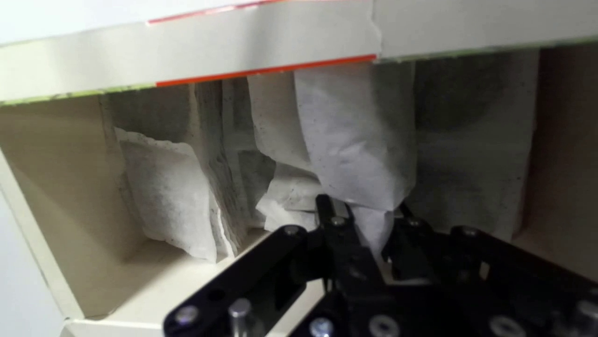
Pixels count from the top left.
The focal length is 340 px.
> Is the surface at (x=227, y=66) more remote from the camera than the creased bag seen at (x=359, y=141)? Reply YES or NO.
NO
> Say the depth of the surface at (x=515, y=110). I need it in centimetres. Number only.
15.0
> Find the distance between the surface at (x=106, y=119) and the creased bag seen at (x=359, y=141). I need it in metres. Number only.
0.144
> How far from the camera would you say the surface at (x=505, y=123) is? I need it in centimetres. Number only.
15.3
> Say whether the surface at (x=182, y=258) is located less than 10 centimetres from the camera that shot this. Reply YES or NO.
NO
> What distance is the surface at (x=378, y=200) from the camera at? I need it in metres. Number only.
0.137
